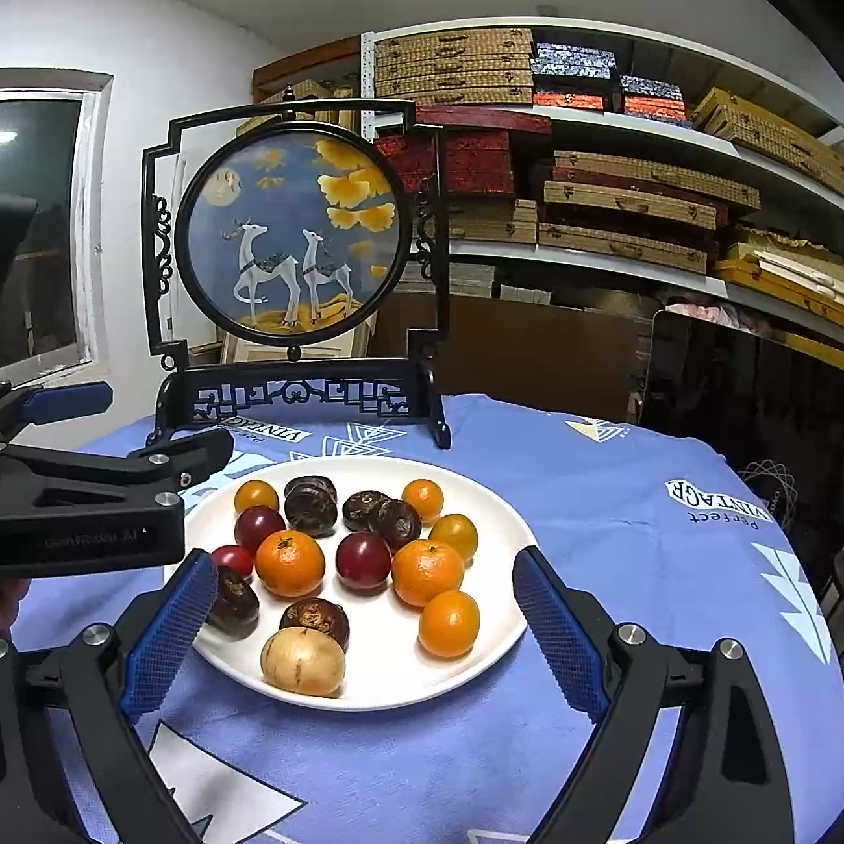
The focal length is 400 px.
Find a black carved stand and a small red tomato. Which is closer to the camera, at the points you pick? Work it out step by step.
Black carved stand: at (390, 388), depth ≈ 53.9 cm
Small red tomato: at (361, 558), depth ≈ 24.2 cm
Comparison: 24.2 < 53.9
Closer to the camera: small red tomato
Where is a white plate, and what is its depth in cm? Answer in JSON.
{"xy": [390, 672], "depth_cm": 19.5}
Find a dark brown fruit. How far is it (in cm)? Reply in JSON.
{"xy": [315, 613], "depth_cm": 20.8}
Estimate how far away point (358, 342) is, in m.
1.263
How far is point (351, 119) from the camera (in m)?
1.060
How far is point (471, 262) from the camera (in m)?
1.131
